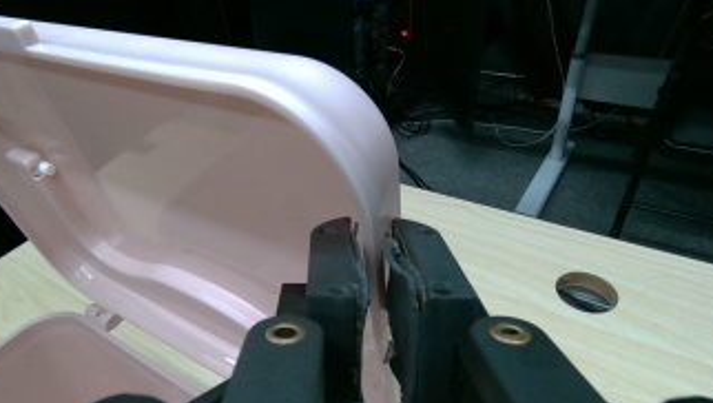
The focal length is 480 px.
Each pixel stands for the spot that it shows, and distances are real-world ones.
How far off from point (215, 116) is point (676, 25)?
176.3cm

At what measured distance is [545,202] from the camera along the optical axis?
1579 millimetres

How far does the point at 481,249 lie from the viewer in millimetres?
476

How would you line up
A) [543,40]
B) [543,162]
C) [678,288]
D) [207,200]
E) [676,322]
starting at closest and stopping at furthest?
[207,200] → [676,322] → [678,288] → [543,162] → [543,40]

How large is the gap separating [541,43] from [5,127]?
6.634 feet

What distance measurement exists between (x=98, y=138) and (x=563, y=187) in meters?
1.67

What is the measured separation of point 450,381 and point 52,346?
0.27 meters

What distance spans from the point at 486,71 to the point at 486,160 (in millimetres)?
578

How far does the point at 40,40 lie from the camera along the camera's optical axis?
0.472 ft

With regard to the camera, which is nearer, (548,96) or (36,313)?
(36,313)

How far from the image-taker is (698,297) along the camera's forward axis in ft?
1.36

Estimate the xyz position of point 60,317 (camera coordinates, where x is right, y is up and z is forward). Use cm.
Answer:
(-16.6, -6.5, 25.6)

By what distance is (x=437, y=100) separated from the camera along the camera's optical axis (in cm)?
215.0

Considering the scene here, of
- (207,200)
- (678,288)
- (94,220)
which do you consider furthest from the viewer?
(678,288)

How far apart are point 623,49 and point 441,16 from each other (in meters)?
0.59

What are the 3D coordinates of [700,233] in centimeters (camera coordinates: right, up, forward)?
(99.0, -9.5, 143.3)

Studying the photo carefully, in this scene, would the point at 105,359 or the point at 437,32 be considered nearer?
the point at 105,359

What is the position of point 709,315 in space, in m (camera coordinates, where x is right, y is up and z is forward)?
(0.286, -0.093, 0.400)

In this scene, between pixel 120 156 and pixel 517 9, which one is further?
pixel 517 9

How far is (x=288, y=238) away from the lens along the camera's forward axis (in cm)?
16.6

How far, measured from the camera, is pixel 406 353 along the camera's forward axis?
0.08 meters

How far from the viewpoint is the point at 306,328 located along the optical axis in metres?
0.07

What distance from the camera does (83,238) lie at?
22.7cm
